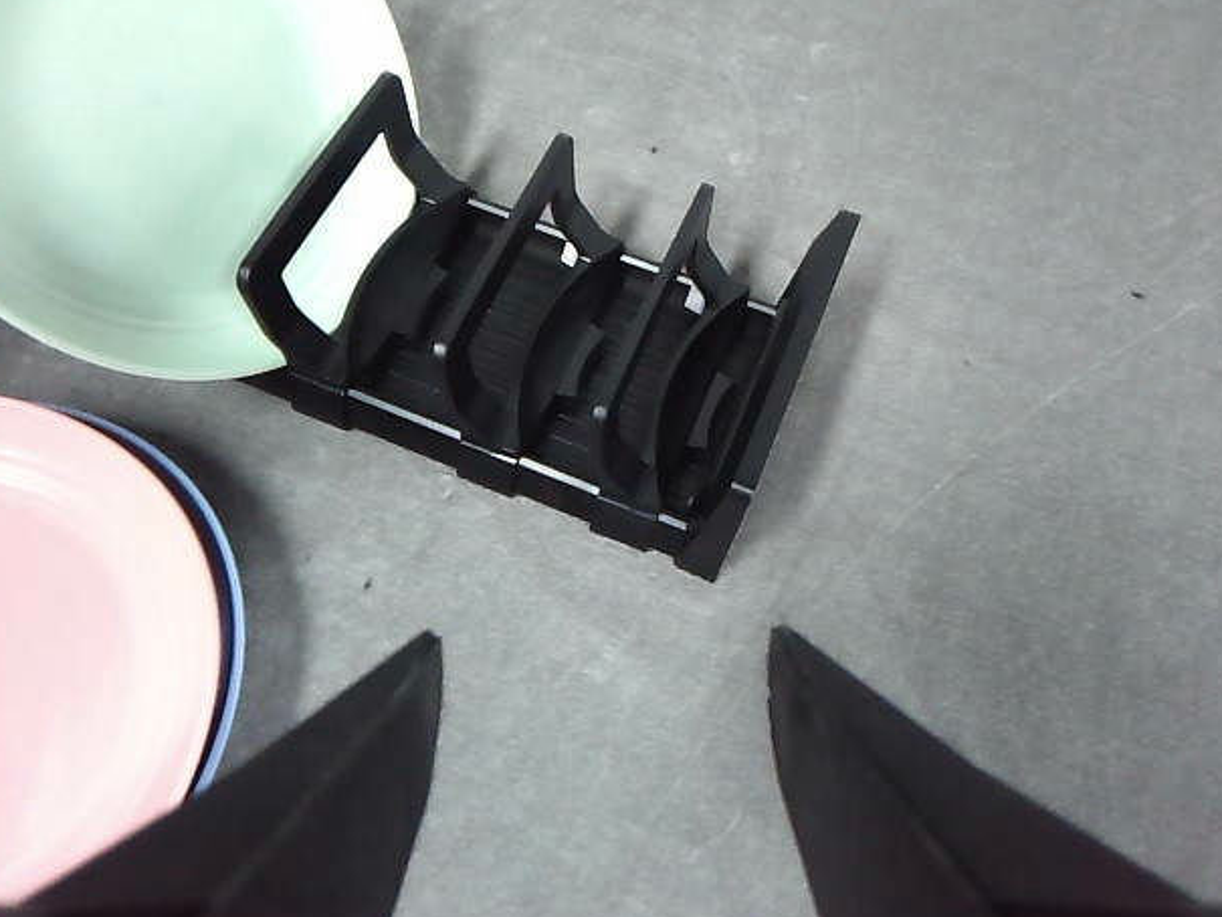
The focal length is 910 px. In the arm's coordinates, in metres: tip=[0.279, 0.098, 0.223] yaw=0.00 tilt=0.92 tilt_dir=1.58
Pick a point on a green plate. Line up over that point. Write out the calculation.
Green plate: pixel (134, 142)
Where the gripper would land: (611, 856)
Offset right in the image ≈ -0.167 m
Offset up in the image ≈ 0.217 m
Image right, in the arm's axes = (cos(yaw), sin(yaw)) = (cos(0.00), sin(0.00)) = (1.000, 0.000)
Image up, in the arm's axes = (-sin(yaw), cos(yaw)) = (0.000, 1.000)
Move = offset right × image right + offset up × image up = -0.167 × (1.000, 0.000) + 0.217 × (0.000, 1.000) = (-0.167, 0.217) m
Target = tip + move = (0.279, 0.098) + (-0.167, 0.217) = (0.112, 0.315) m
Distance to move = √((-0.167)² + 0.217²) = 0.274 m
Lined up to begin with (within 0.02 m)? 0.274 ≥ 0.02, so no
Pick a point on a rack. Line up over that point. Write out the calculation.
Rack: pixel (548, 366)
Where the gripper would land: (611, 856)
Offset right in the image ≈ -0.024 m
Offset up in the image ≈ 0.170 m
Image right, in the arm's axes = (cos(yaw), sin(yaw)) = (cos(0.00), sin(0.00)) = (1.000, 0.000)
Image up, in the arm's axes = (-sin(yaw), cos(yaw)) = (0.000, 1.000)
Move = offset right × image right + offset up × image up = -0.024 × (1.000, 0.000) + 0.170 × (0.000, 1.000) = (-0.024, 0.170) m
Target = tip + move = (0.279, 0.098) + (-0.024, 0.170) = (0.255, 0.268) m
Distance to move = √((-0.024)² + 0.170²) = 0.172 m
Lined up to begin with (within 0.02 m)? 0.172 ≥ 0.02, so no
